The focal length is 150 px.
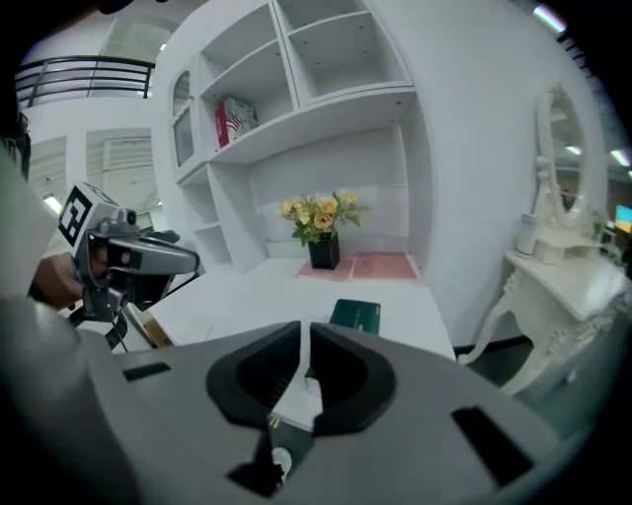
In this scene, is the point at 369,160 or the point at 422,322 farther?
the point at 369,160

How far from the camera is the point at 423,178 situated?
31.8cm

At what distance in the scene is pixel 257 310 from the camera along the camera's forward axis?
410 mm

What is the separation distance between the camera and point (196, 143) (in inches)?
17.12

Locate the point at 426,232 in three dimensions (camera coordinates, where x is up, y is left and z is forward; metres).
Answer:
(0.053, -0.315, 0.343)

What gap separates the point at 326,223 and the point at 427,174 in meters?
0.28

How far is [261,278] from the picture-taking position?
58.9 cm

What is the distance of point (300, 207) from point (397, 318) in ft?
1.15

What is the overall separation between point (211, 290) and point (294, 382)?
1.698 ft

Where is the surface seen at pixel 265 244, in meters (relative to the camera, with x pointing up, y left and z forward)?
(0.041, 0.244, 0.798)

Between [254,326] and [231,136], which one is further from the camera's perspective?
[231,136]

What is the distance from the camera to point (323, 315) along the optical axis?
35.3 cm

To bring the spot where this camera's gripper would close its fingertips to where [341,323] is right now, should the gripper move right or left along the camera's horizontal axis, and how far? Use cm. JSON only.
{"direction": "right", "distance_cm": 6.0}

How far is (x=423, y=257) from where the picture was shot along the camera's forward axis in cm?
37.1

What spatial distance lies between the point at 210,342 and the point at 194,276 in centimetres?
126.2

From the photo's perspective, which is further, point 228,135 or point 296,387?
point 228,135

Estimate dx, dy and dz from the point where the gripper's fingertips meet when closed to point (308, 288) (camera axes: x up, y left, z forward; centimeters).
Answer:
(-6.5, -0.3, 36.4)

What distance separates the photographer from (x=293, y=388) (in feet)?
0.66

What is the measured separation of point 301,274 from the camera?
549 mm

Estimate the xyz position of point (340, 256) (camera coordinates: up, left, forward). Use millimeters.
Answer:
(-23, -129, 627)

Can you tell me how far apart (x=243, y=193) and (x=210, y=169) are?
0.626 ft

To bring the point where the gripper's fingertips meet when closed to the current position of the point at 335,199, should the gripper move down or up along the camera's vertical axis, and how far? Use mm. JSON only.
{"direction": "up", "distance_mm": 178}

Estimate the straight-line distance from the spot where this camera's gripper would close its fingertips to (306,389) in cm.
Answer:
19.7

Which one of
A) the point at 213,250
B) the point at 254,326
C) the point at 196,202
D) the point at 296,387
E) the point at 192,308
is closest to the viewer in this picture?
the point at 296,387

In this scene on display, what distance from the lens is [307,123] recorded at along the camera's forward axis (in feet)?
1.21

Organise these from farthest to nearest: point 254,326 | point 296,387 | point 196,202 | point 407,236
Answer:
point 196,202, point 407,236, point 254,326, point 296,387

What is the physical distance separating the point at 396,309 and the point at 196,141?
0.89m
